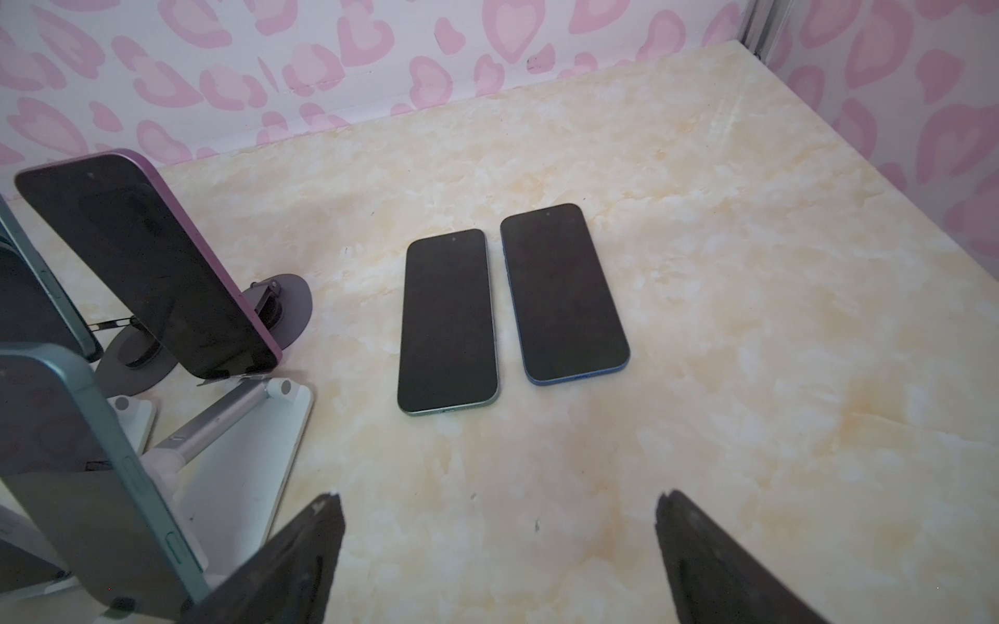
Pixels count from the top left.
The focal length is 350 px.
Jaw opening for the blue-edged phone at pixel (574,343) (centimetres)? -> 7.0 centimeters
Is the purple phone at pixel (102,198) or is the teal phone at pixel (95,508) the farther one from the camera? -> The purple phone
